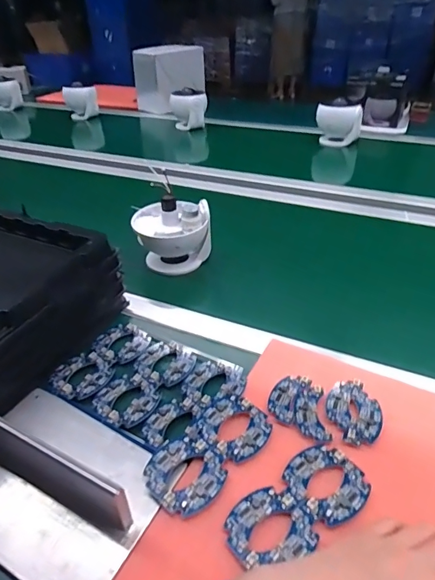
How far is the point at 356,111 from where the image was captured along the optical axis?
1135 mm

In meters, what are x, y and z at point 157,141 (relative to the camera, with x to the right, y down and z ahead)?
(-0.221, -0.550, 1.590)

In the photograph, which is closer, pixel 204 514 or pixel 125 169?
pixel 204 514

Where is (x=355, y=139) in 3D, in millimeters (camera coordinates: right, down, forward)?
(377, -411, 1171)

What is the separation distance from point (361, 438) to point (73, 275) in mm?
347

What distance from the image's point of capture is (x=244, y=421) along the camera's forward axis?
420 mm

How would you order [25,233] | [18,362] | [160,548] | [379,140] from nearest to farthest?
[160,548], [18,362], [25,233], [379,140]

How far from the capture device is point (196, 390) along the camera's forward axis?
0.46 meters

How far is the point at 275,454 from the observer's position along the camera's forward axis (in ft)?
1.28

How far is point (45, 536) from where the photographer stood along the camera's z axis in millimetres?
344

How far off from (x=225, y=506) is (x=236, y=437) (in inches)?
2.53

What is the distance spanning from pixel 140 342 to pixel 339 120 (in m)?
0.92

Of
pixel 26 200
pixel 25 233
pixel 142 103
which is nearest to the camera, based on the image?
pixel 25 233

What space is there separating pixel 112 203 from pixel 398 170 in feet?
2.71

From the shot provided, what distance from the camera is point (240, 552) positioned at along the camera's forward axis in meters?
0.32

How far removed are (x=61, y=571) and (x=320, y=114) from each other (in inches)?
45.35

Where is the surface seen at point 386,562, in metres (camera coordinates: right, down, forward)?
(0.111, 0.181, 0.284)

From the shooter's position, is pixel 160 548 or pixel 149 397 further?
pixel 149 397

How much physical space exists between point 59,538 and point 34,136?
5.662ft

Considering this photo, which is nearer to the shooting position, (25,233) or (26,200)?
(25,233)

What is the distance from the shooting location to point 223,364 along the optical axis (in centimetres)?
49.5

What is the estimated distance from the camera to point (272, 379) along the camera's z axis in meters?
0.46

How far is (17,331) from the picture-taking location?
438mm
